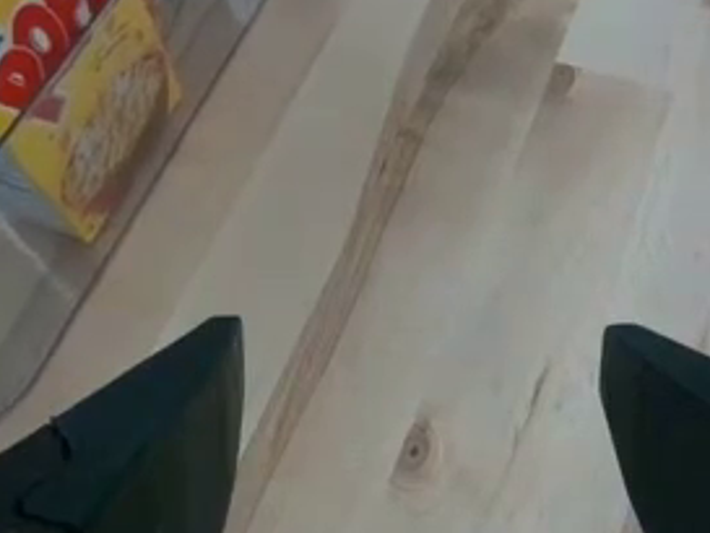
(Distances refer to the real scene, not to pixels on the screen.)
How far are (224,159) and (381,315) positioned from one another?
87 millimetres

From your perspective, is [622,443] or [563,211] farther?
[563,211]

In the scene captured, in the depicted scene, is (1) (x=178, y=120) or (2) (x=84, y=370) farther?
(1) (x=178, y=120)

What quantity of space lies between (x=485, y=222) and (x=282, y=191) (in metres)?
0.07

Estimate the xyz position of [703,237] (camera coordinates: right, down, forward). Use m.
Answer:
(0.113, -0.010, 0.273)

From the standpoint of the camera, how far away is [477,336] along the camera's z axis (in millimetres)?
267

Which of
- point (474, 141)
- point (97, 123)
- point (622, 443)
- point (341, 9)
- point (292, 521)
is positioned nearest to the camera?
point (622, 443)

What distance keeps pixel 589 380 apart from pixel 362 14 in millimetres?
172

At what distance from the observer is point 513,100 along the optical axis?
0.31 metres

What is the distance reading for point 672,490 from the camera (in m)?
0.09

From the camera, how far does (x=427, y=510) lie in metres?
0.24

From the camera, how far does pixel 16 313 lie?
28.7 centimetres

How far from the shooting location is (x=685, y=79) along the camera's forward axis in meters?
0.30

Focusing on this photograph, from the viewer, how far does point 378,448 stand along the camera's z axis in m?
0.26

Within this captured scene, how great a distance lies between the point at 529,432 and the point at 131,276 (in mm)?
142

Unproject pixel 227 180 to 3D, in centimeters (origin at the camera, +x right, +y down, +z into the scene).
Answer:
(-4.6, -3.2, 30.6)

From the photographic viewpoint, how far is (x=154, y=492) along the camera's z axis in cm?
7.4

